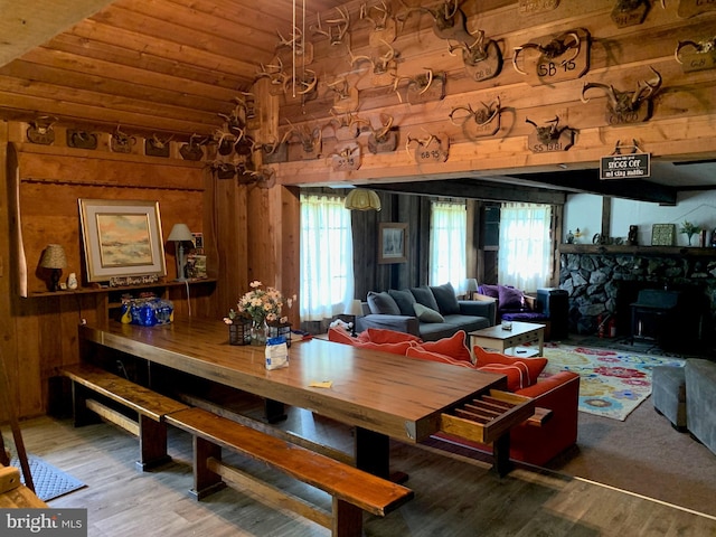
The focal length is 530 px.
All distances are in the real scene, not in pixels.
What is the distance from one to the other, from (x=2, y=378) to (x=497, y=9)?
3255mm

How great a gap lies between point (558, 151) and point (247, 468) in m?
2.66

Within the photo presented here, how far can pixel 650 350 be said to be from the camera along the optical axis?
738 centimetres

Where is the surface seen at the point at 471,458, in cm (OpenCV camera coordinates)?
(75, 125, 352)

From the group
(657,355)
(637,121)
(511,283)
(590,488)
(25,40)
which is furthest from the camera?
(511,283)

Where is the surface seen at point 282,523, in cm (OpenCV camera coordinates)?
(-39, 133, 278)

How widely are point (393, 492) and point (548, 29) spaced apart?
8.21 ft

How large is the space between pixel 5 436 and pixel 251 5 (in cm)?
347

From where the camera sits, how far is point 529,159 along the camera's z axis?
302 cm

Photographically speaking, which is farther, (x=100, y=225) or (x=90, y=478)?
(x=100, y=225)

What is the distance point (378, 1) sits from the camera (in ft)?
11.9

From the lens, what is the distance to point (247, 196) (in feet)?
15.6

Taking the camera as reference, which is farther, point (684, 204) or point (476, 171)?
point (684, 204)

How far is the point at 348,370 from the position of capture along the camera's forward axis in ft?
9.70

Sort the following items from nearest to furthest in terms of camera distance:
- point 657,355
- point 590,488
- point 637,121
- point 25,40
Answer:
point 25,40
point 637,121
point 590,488
point 657,355

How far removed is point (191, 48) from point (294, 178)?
47.2 inches

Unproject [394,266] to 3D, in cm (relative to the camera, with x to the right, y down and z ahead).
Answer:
(56, -3, 829)

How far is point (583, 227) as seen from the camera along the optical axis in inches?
354

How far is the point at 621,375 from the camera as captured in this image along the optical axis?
6.06 meters

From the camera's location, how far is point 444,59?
3354mm

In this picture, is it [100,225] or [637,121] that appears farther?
[100,225]

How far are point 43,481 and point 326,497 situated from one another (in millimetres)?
1674

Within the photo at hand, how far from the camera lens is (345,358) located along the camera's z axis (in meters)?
3.25
